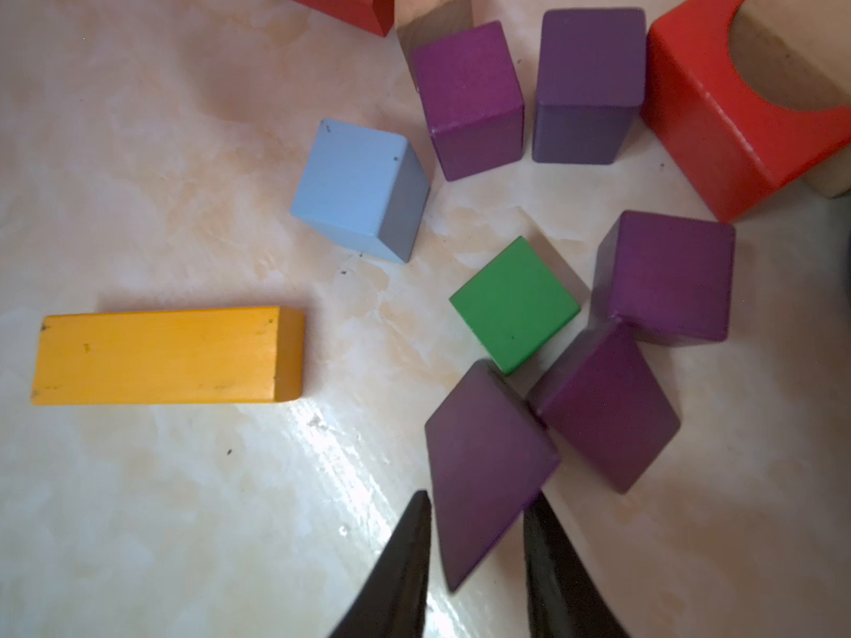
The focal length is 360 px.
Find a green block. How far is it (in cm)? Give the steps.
Pixel: (514, 303)
Edge pixels: (477, 337), (552, 273)
Size in the image = √((552 − 477)² + (337 − 273)²) = 99 px
Real size ≈ 3.0 cm
Distance = focal length × real size ÷ size in the image = 360 × 3.0 ÷ 99 = 10.9 cm
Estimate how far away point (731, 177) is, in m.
0.107
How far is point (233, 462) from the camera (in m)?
0.127
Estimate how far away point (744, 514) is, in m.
0.109
